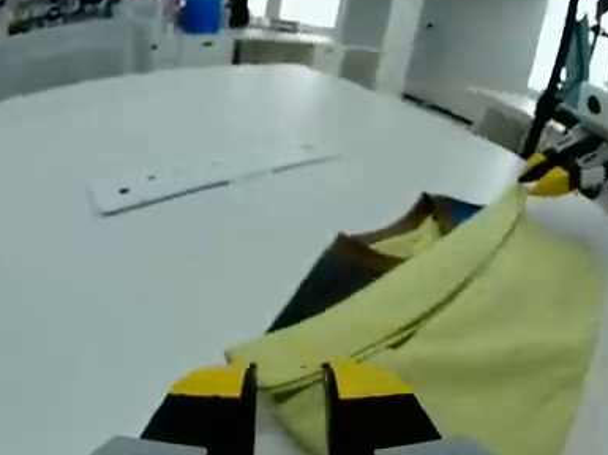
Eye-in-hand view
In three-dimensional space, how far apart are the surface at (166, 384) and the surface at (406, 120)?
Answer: 63.1 centimetres
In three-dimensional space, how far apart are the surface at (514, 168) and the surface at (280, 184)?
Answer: 46.9 centimetres
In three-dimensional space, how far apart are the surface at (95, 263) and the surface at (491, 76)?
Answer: 478.0 centimetres
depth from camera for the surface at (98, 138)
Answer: 36.2 centimetres
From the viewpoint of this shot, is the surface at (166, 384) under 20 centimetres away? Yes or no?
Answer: yes
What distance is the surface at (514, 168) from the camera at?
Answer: 53.4 centimetres
